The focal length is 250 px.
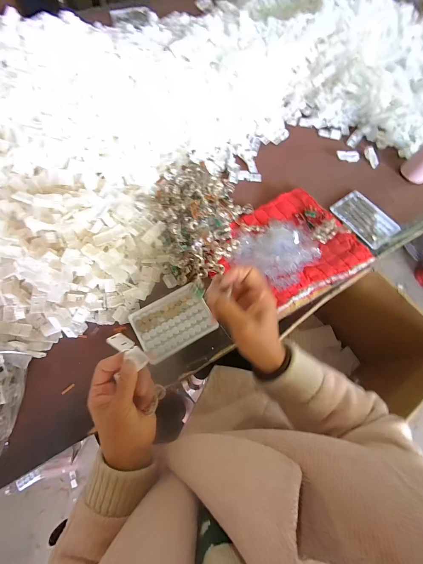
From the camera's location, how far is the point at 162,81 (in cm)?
56.6

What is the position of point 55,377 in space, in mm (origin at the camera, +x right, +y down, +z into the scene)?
(-254, 155, 405)

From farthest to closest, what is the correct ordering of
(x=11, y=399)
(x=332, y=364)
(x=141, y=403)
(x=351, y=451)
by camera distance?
(x=332, y=364) → (x=11, y=399) → (x=141, y=403) → (x=351, y=451)

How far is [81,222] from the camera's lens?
0.428 m

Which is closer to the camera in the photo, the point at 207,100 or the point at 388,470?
the point at 388,470

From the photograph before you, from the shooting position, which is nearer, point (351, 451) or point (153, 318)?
point (351, 451)

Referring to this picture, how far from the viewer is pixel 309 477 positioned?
218 mm

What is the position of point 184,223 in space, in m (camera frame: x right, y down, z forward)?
(-0.053, -0.116, 0.491)

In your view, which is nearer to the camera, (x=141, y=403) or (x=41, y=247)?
(x=141, y=403)

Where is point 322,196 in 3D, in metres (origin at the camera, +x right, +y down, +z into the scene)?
(0.266, -0.204, 0.596)

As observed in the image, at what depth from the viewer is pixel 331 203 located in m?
0.580

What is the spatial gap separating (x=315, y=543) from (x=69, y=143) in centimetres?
59.6

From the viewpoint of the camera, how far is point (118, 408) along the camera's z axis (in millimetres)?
280

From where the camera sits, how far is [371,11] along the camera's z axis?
2.186 feet

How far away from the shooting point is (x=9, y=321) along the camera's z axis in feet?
1.326

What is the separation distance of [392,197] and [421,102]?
29.6 centimetres

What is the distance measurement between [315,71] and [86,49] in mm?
564

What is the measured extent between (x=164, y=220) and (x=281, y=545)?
1.494ft

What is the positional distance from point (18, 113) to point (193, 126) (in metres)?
0.347

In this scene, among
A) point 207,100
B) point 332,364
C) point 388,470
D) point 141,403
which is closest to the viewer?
point 388,470

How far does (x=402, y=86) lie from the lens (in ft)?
2.223

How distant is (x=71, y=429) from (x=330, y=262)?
555 mm

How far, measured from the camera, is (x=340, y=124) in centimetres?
67.5
